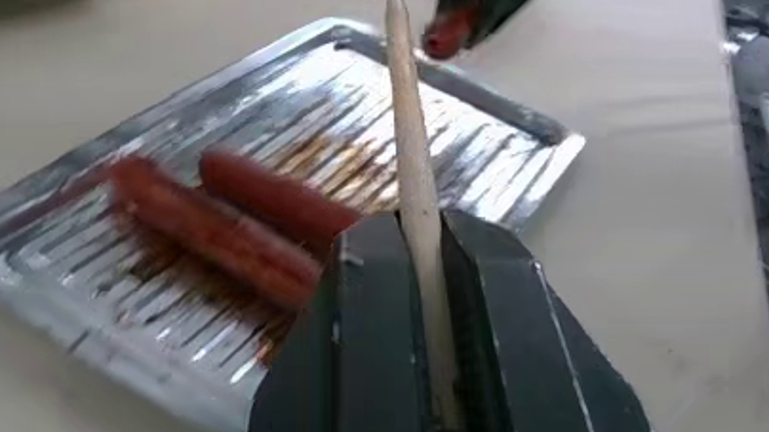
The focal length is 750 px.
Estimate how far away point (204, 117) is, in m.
0.30
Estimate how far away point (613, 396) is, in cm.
6.5
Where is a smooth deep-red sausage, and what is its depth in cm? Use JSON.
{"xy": [225, 238], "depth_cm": 22.3}
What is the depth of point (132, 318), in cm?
19.8
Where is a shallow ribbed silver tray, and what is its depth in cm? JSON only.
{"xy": [138, 311], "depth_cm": 20.1}
